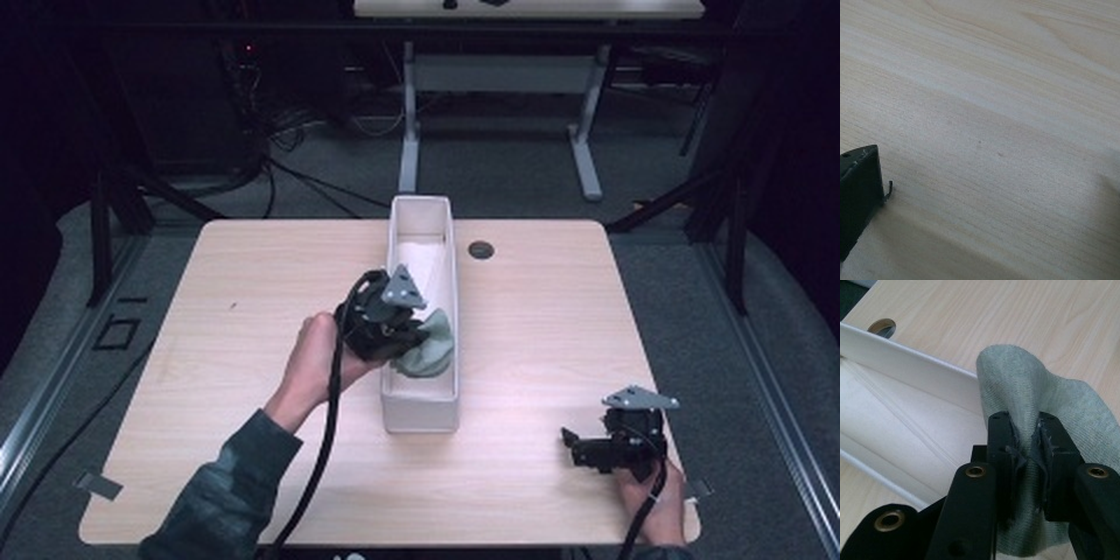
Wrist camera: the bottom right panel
### Checking: how far is the cloth near (1055, 403) from my camera right now? I need it in cm. A rough figure will do.
14 cm

### Checking: how far is pixel (1069, 491) from my camera right now? I need it in cm. A rough figure will do.
8 cm

### Checking: how far is pixel (967, 547) from my camera right now? I need it in cm. A rough figure will do.
5 cm

### Checking: how far is pixel (1061, 365) from my camera right now? I need it in cm. A rough figure will do.
31 cm

### Checking: how far is pixel (999, 436) from my camera right now? I need it in cm. A rough figure will do.
9 cm

